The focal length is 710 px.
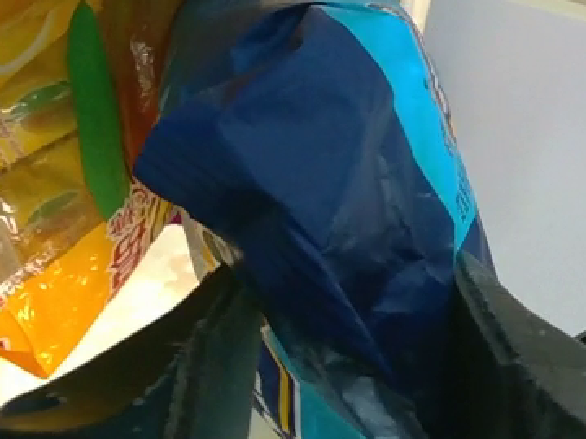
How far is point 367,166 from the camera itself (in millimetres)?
110

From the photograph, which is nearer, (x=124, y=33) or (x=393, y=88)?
(x=393, y=88)

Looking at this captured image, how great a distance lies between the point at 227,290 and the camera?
0.113 m

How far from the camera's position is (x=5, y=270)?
0.538 ft

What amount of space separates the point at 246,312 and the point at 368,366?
23 millimetres

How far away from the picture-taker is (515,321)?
0.096 metres

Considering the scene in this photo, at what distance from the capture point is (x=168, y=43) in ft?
0.525

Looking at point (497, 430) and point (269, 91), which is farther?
point (269, 91)

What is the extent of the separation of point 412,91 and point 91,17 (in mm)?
72

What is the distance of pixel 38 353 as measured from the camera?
19.3cm

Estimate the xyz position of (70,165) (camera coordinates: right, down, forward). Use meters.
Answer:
(-0.052, -0.013, 0.168)

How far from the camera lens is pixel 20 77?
0.142 meters

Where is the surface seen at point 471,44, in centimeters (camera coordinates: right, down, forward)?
(19.4, -19.0, 74.0)

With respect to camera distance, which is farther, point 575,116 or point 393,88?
point 575,116

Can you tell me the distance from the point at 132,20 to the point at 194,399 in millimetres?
113

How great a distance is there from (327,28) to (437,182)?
1.29 inches

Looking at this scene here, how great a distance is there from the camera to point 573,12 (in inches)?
19.48

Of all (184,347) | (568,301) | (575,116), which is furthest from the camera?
(568,301)

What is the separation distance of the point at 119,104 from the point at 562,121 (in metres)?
0.651

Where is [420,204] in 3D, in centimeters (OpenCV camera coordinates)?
(2.2, -0.3, 11.7)

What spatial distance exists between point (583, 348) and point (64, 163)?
12.2 cm

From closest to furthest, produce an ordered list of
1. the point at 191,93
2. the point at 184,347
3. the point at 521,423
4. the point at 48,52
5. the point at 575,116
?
the point at 521,423 → the point at 184,347 → the point at 191,93 → the point at 48,52 → the point at 575,116

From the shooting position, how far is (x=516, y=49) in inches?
28.37
